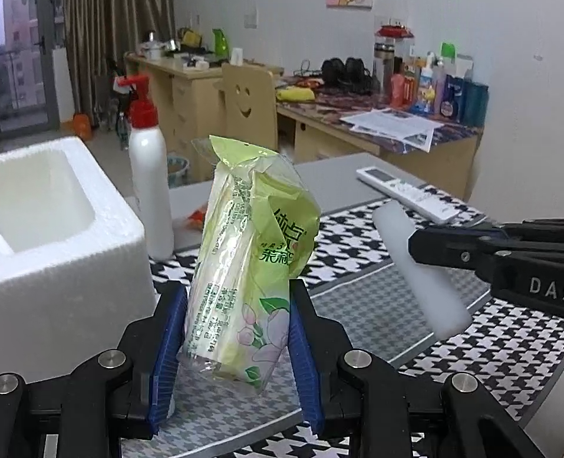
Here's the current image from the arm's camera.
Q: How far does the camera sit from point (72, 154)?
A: 221 millimeters, roughly.
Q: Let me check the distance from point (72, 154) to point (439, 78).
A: The distance is about 1193 millimeters.
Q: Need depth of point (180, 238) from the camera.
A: Its depth is about 421 millimeters.
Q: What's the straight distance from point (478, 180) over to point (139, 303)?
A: My estimate is 1263 millimeters.
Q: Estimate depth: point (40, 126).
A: The camera is 3066 millimeters from point (40, 126).
